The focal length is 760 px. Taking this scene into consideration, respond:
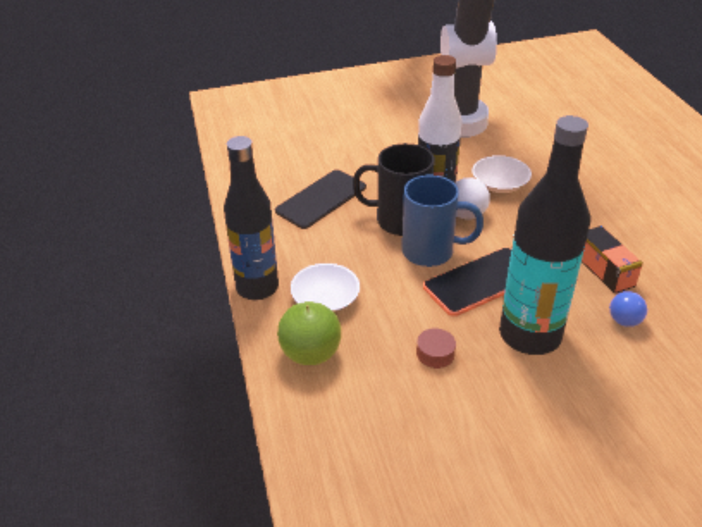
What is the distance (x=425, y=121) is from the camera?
1074mm

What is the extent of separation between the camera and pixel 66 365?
1.898 metres

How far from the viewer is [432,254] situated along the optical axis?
1.050 m

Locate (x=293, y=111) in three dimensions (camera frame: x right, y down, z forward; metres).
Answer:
(-0.106, -0.280, 1.385)

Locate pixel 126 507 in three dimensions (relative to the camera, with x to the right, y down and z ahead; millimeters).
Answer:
(-479, 520, 1607)

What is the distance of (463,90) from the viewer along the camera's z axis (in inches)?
49.71

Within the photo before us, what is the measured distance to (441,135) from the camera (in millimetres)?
1072

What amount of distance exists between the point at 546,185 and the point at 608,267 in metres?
0.256

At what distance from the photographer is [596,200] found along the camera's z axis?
1.171 meters

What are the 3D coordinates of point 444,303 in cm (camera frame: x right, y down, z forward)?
(12.0, 5.2, 99.9)

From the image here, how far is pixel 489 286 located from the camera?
40.24 inches

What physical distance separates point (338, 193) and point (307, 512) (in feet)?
1.755

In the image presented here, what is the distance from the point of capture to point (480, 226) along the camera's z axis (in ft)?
3.406

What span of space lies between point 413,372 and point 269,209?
0.872 ft

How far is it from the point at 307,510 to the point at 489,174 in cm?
63.8

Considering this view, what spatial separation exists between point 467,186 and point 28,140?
212.6cm

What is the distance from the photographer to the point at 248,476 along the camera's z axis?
5.462 feet
